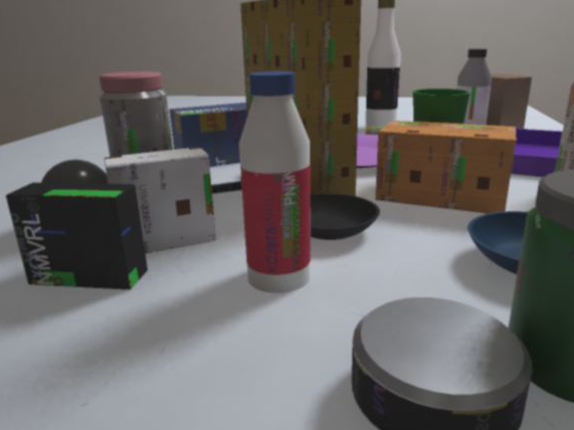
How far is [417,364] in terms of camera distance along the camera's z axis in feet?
0.701

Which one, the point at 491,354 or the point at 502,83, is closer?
the point at 491,354

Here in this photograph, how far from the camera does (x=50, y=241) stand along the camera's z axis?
346mm

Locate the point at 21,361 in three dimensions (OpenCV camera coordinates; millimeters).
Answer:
(-157, 86, 279)

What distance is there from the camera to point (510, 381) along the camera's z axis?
0.201 metres

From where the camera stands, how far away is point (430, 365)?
0.213 meters

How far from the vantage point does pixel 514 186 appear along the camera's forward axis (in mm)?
554

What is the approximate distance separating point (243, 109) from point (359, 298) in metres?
0.407

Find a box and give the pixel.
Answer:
(169, 195)

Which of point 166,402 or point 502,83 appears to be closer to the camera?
point 166,402

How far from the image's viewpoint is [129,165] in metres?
0.379

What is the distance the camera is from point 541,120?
3.089 feet

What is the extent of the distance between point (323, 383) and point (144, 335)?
0.121 meters

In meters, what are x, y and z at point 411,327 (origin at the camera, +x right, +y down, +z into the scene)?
(0.064, 0.058, 0.240)

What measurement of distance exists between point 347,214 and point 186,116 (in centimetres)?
28.8

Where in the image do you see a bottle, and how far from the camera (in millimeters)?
[477,85], 768 millimeters

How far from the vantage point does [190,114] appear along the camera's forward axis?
2.070 feet

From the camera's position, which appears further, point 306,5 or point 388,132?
point 388,132

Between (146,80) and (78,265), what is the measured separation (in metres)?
0.181
